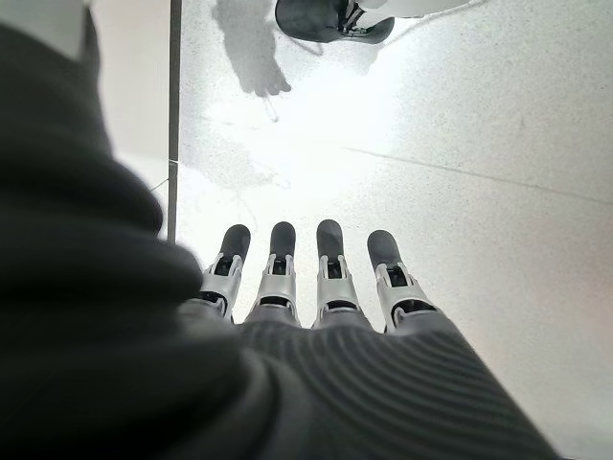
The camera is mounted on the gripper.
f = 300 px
<question>1000 mm: is the surface at [481, 72] farther than that from the camera?</question>
<answer>No.</answer>
<question>The surface at [337, 33] — depth?</question>
<answer>460 mm.</answer>
<question>Find which of the surface at [240, 201] and the surface at [582, 321] lies farther from the camera.</question>
<answer>The surface at [582, 321].</answer>
